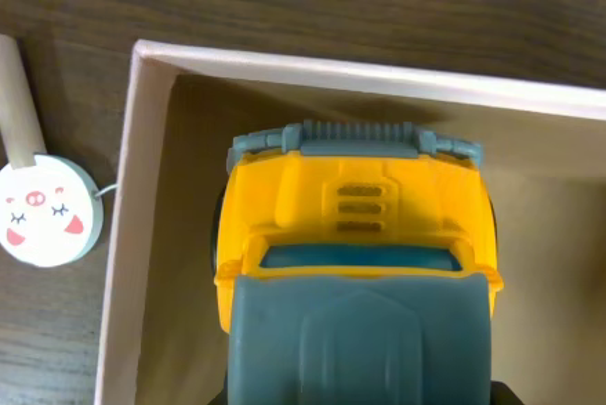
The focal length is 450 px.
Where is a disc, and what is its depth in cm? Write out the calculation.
Location: (46, 208)
Edge pixels: (32, 166), (61, 264)
Size in the image = sqrt((61 - 32)**2 + (264 - 166)**2) = 102 px
Physical size ~ 4.6 cm
Distance = focal length * physical size / size in the image = 450 * 4.6 / 102 = 20.3 cm
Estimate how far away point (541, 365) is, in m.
0.19
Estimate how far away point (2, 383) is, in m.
0.22
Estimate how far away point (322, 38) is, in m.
0.19
